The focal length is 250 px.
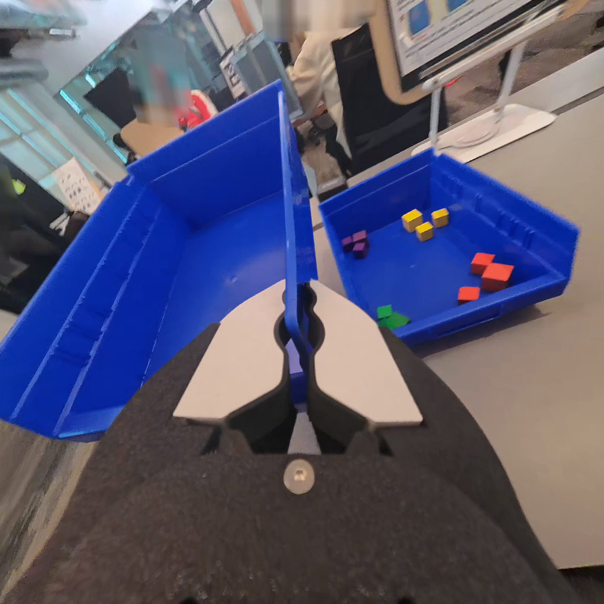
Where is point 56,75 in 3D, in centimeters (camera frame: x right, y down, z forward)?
(-468.9, -434.0, 484.5)

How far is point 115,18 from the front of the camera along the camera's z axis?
171.04 inches

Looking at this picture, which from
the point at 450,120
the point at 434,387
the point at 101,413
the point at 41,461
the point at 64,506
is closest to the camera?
the point at 434,387

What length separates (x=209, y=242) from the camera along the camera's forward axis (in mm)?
335

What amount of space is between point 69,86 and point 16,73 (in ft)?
2.338

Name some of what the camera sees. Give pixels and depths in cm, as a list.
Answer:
- empty blue plastic box (209, 228): 35.5 cm
- grey worktop (510, 409): 25.1 cm

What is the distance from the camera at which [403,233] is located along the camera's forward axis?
472 mm

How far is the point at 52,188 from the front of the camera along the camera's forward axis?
14.493 feet

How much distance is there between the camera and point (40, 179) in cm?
475.8

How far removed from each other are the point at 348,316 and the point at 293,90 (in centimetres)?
135.4

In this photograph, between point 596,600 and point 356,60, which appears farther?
point 356,60

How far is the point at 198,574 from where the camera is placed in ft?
0.125

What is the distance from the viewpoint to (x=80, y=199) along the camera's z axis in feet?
7.579

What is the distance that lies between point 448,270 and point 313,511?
1.338ft

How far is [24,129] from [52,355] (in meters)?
7.570

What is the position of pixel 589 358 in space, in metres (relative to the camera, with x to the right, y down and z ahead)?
(0.281, 0.056, 0.248)

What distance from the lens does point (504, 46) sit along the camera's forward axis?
418mm

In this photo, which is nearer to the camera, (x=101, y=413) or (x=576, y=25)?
(x=101, y=413)
